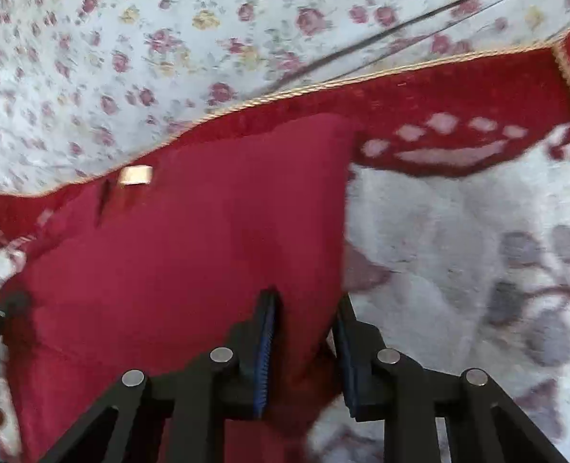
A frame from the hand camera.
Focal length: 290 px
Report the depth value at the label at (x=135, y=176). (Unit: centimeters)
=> It's roughly 26.7 cm from the lens.
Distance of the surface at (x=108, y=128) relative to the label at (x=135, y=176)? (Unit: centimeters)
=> Estimated: 12.2 cm.
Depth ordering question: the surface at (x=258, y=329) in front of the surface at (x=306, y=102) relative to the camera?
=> Yes
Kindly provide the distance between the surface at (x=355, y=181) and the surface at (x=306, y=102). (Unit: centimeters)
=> About 11.7 cm.
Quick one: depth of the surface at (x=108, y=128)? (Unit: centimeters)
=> I'd estimate 31.7 cm.
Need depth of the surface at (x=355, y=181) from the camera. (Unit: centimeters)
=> Depth: 17.6 cm.
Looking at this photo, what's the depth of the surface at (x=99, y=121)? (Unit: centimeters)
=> Looks like 31.2 cm.
